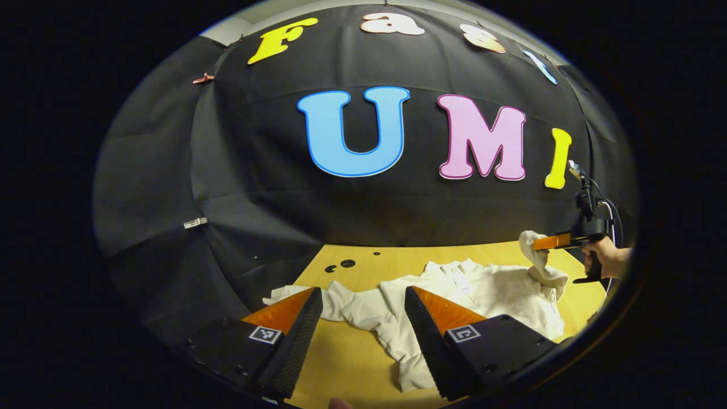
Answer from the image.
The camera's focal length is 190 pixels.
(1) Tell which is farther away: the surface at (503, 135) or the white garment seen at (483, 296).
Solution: The surface at (503, 135), I'd say.
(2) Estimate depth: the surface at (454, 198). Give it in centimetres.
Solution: 56.6 cm.
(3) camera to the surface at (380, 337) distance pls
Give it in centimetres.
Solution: The depth is 29.0 cm.
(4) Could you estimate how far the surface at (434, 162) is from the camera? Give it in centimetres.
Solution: The depth is 51.8 cm.
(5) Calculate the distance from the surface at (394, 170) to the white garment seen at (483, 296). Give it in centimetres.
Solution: My estimate is 49.8 cm.
